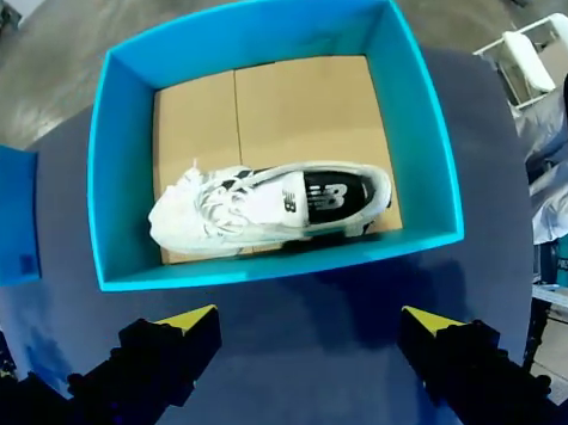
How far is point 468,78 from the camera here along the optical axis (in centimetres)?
33.2

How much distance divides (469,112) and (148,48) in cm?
51.5

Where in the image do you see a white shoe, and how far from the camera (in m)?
(272,207), 0.239 m

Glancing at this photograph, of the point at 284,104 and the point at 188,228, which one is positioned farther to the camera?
the point at 284,104

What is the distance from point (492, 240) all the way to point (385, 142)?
0.836 ft

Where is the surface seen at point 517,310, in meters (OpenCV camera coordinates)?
(0.455, 0.196, 0.307)

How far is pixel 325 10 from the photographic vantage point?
23.4cm

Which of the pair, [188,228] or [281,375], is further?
[281,375]

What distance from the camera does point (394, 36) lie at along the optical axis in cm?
22.9

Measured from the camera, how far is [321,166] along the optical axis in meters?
0.236

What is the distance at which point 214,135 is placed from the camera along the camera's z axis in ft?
1.137

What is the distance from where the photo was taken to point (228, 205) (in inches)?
9.58

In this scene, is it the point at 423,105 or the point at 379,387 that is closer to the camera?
the point at 423,105

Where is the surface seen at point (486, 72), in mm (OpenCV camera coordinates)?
(403, -299, 330)

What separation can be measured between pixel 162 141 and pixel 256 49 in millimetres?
197

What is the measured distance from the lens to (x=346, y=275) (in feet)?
1.091

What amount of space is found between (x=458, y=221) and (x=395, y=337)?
227mm

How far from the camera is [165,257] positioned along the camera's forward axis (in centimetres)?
34.6
